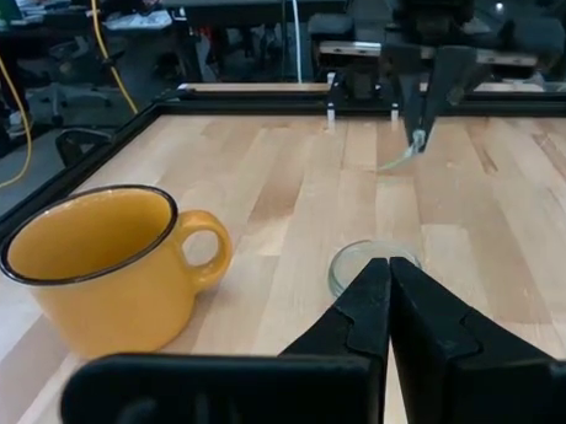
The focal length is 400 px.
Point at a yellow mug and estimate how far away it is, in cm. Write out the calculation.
Position in the image: (94, 253)
Endpoints: (68, 198), (183, 327)
Span in pixels = sqrt((183 - 68)**2 + (327 - 198)**2) = 173 px
Real span ~ 13.5 cm
Depth = focal length * real span / span in pixels = 400 * 13.5 / 173 = 31.2 cm
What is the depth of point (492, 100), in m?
0.712
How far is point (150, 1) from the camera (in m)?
2.054
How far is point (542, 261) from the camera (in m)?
0.389
